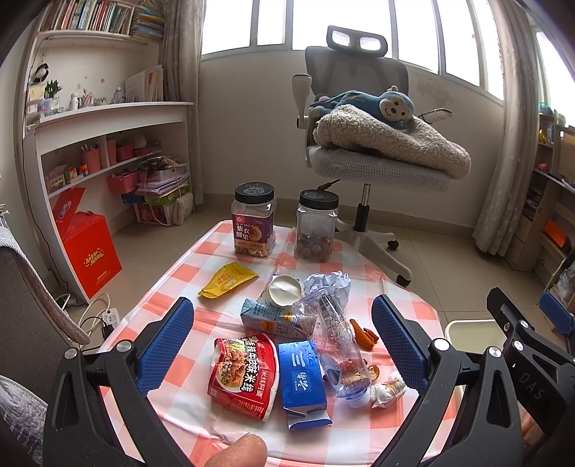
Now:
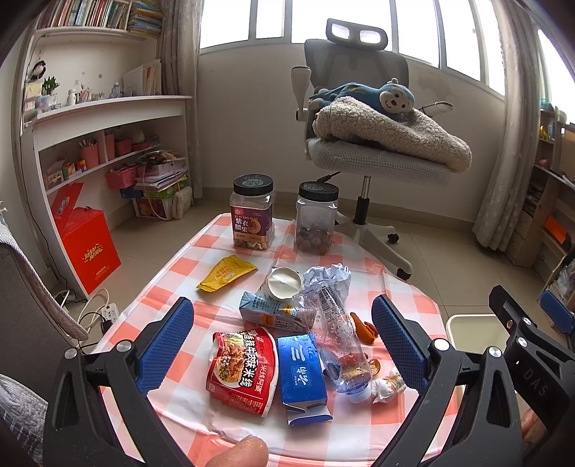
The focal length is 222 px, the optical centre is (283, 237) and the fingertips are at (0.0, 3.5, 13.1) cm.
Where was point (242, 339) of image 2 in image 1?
[243, 345]
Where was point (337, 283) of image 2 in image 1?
[337, 290]
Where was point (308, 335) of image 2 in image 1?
[308, 341]
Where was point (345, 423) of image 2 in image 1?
[344, 427]
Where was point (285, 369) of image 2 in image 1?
[285, 374]
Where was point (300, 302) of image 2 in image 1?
[301, 309]
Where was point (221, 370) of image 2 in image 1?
[223, 376]
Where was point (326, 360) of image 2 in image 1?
[326, 366]
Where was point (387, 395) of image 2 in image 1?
[386, 400]
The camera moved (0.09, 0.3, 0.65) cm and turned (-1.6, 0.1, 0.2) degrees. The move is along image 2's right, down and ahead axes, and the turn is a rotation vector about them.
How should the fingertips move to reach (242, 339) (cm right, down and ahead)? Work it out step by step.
Same point in image 1: (243, 345)
Lens distortion: too large to triangulate
Depth by eye: about 28.7 cm
Right of the camera: about -5.7 cm
Down from the camera: about 14.4 cm
Offset = (right, down, depth) - fingertips = (-5.7, 14.4, 28.7) - (0.0, 3.5, 13.1) = (-5.7, 10.9, 15.6) cm
Between the fingers? no
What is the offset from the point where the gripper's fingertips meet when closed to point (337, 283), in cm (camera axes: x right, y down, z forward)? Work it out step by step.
Same point in image 1: (337, 290)
Lens distortion: small
Corrected for the turn = (337, 290) rotated by (1.6, -0.1, -0.2) degrees = (336, 283)
Parallax in x = 336 - 337 = -1 px, too small to triangulate
Depth by eye: about 36.9 cm
Right of the camera: about 9.3 cm
Down from the camera: about 7.8 cm
Offset = (right, down, depth) - fingertips = (9.3, 7.8, 36.9) - (0.0, 3.5, 13.1) = (9.3, 4.3, 23.8) cm
Between the fingers? no
